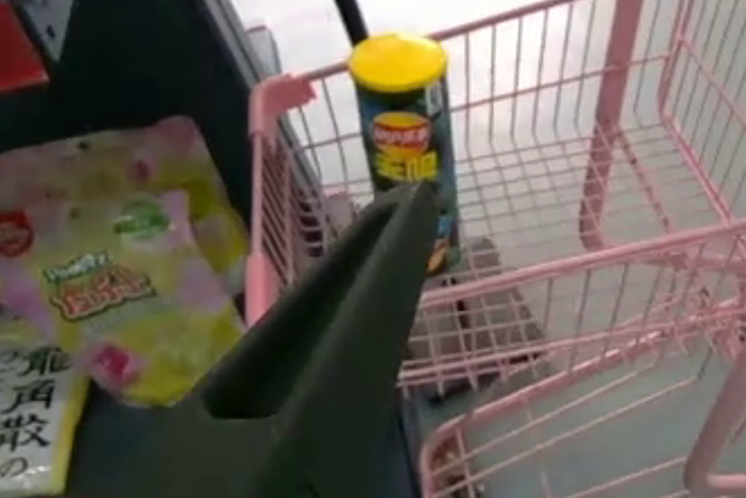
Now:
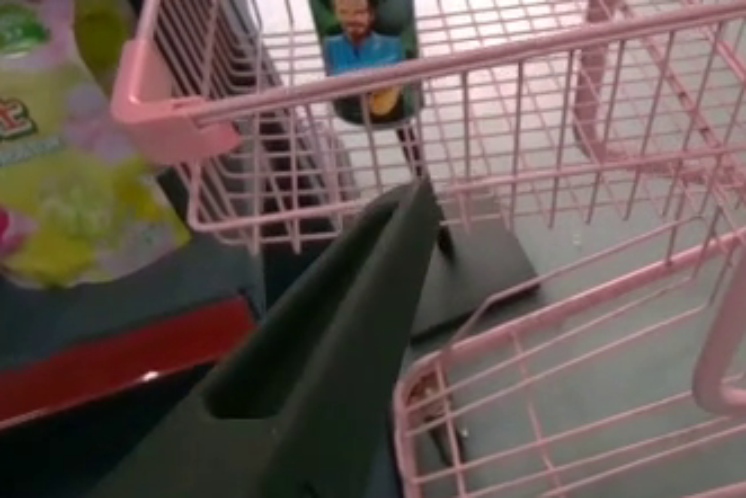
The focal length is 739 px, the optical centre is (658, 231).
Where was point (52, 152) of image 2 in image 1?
[166, 309]
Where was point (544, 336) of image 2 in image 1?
[553, 404]
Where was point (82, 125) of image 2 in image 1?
[190, 288]
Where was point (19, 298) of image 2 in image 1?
[129, 416]
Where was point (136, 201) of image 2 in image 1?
[225, 338]
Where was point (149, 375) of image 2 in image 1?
hidden
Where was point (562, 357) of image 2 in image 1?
[568, 417]
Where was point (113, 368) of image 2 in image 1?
hidden
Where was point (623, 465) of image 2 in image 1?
out of view
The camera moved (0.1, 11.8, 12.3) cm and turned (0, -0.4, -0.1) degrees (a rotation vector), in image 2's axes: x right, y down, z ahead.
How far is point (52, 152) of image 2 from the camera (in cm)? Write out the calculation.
Match in image 1: (166, 309)
Lens distortion: small
With the camera's turn undone = (166, 309) rotated by (0, 0.4, 0.1) degrees = (173, 308)
Parallax in y = 308 - 152 = 156 px
Pixels from centre = 308 - 231 = 77 px
Depth = (focal length * move down - pixels from centre * move ahead) / parallax = (739 * 11.8 - 77 * 12.3) / 156 = (8720.2 - 947.1) / 156 = 7773.1 / 156 = 49.8 cm
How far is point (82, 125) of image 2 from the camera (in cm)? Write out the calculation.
Match in image 1: (190, 288)
Lens distortion: small
With the camera's turn undone = (190, 288) rotated by (0, 0.4, 0.1) degrees = (197, 287)
Parallax in y = 287 - 125 = 162 px
Pixels from centre = 287 - 231 = 56 px
Depth = (focal length * move down - pixels from centre * move ahead) / parallax = (739 * 11.8 - 56 * 12.3) / 162 = (8720.2 - 688.8) / 162 = 8031.4 / 162 = 49.6 cm
